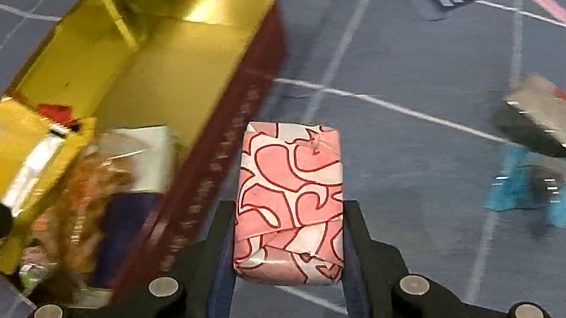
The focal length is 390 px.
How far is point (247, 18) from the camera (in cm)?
27.9
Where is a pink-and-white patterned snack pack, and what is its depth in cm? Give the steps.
Location: (288, 226)
Edges: (237, 201), (342, 206)
Apparent span = √((342 - 237)² + (206 - 201)²) = 105 px
Real span ≈ 2.9 cm
Distance = focal length · real span / apparent span = 390 · 2.9 / 105 = 10.8 cm
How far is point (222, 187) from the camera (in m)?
0.226
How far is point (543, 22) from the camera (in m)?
0.260
